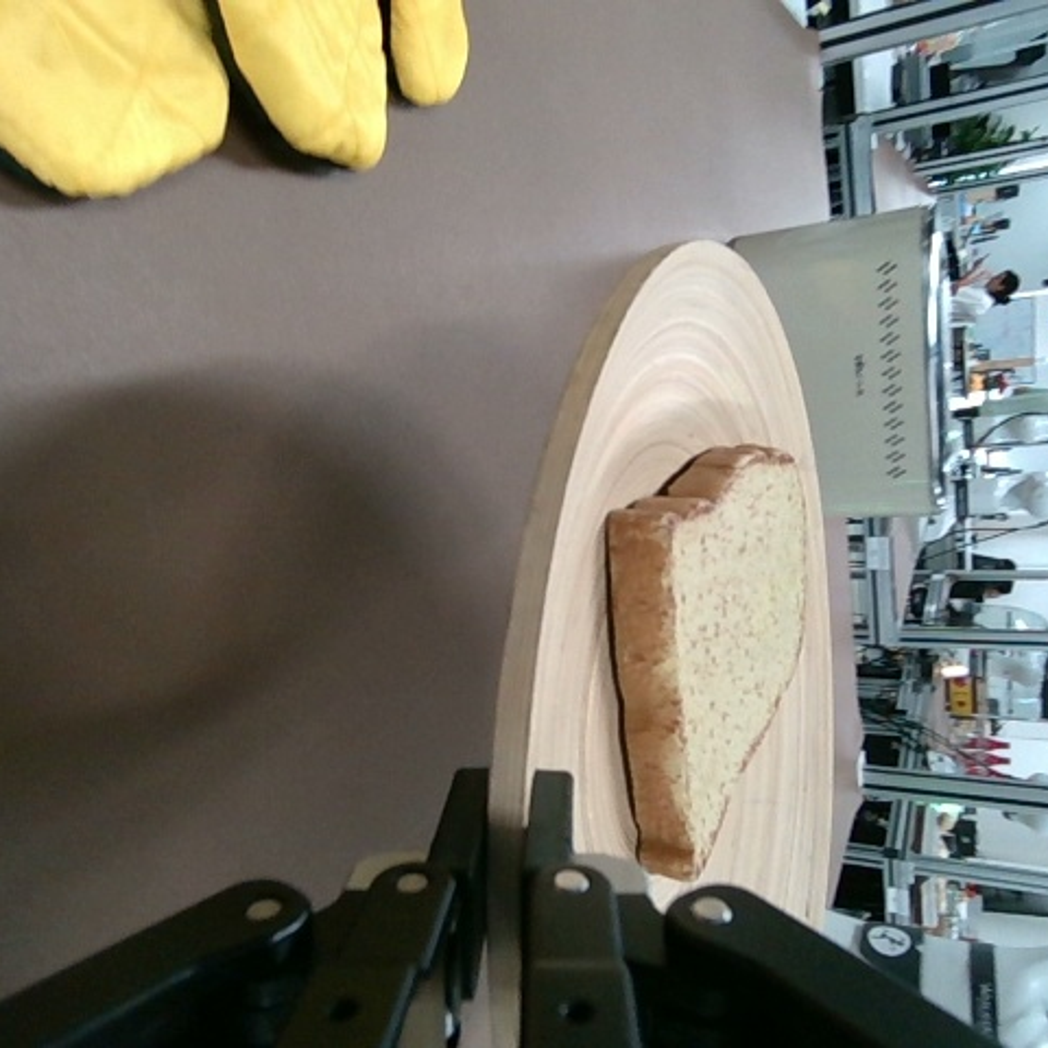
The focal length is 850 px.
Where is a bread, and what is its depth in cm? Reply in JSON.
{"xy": [721, 612], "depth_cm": 23.0}
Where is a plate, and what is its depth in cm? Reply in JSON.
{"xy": [664, 418], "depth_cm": 22.7}
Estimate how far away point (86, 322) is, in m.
0.218
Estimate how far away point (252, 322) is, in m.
0.268
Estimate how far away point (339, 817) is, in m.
0.299
